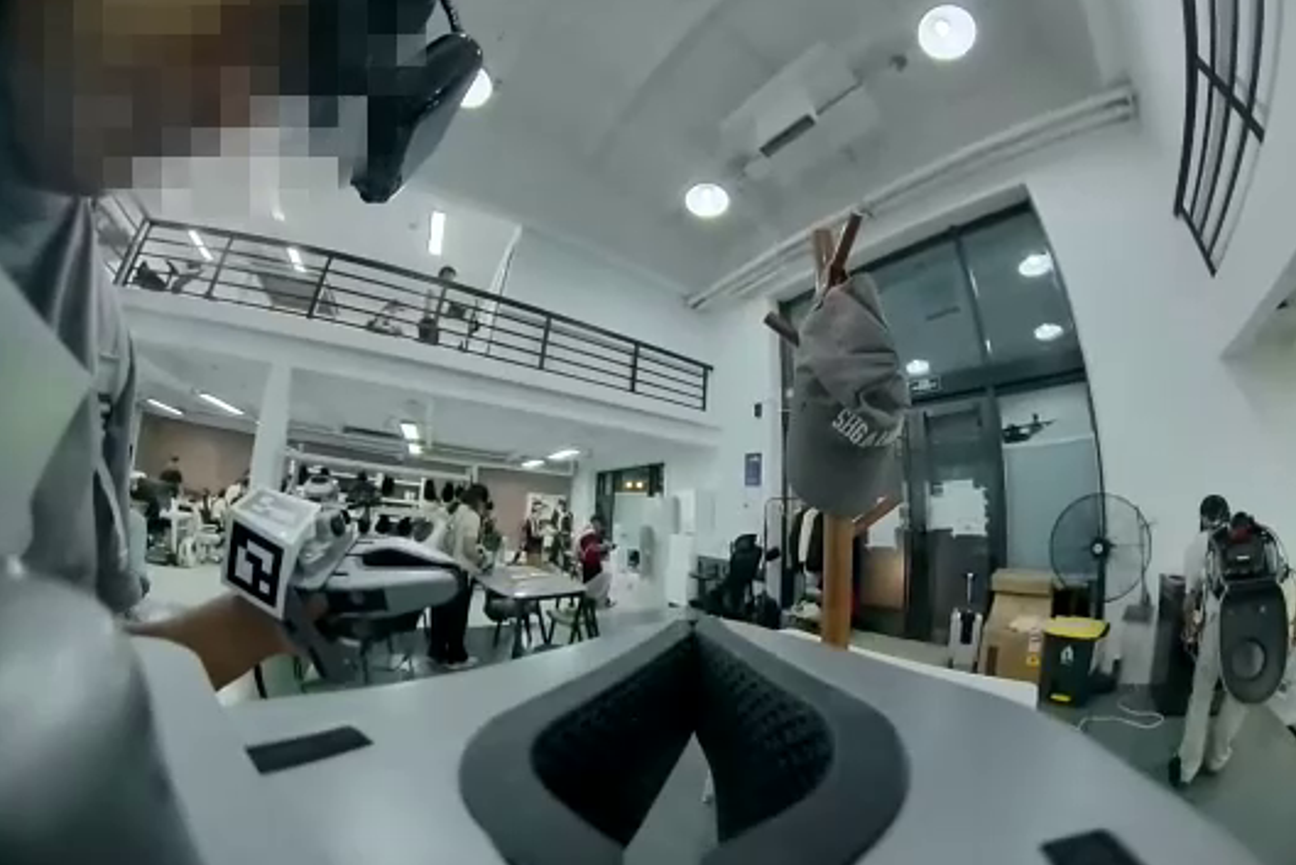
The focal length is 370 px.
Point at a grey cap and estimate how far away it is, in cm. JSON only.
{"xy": [848, 393], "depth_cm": 31.7}
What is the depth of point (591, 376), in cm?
461.6
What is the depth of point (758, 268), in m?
4.75
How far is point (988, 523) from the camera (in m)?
2.87
